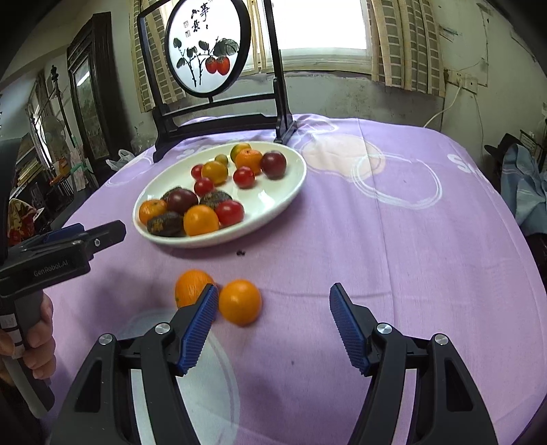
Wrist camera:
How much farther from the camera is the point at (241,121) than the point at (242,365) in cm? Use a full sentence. How much farther the point at (241,121) is than the point at (242,365) from the camera: 29.3 centimetres.
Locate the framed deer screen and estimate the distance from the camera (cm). I don't see the framed deer screen anywhere in the frame.
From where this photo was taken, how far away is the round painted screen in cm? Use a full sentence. The z-distance from the camera to the round painted screen is 32.2 centimetres.
